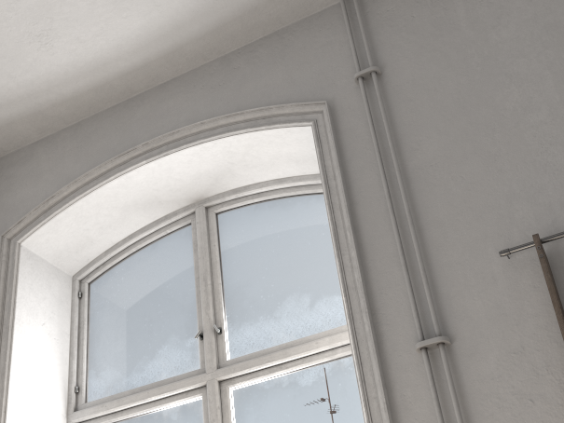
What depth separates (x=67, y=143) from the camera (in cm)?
472

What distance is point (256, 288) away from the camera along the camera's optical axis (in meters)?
4.28

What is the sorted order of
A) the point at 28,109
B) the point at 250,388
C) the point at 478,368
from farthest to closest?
1. the point at 28,109
2. the point at 250,388
3. the point at 478,368

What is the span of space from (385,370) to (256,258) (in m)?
1.32

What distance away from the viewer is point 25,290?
4.41m

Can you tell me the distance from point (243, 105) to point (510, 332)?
1.80 metres

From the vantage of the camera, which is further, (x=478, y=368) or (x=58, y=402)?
(x=58, y=402)

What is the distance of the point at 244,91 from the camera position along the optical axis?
13.9 feet

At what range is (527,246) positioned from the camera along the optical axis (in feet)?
10.2

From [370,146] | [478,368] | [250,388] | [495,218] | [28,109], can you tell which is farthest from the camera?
[28,109]

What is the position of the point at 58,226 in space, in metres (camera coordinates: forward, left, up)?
(4.53, 1.25, -0.09)

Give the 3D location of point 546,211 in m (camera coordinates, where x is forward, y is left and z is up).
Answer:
(3.22, -1.00, 0.00)

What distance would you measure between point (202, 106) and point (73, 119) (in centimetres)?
90

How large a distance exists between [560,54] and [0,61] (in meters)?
2.77

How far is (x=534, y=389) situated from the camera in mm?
2943

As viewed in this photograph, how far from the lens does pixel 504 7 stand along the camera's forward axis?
12.3 feet

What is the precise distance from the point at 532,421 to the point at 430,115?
1.37 metres

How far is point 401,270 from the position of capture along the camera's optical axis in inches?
133

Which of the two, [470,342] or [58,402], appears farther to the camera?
[58,402]

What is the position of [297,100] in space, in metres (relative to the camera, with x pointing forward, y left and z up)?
(4.05, -0.08, 0.55)

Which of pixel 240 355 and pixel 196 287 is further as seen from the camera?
pixel 196 287

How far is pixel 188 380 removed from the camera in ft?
13.6

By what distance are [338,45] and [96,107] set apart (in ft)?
4.89
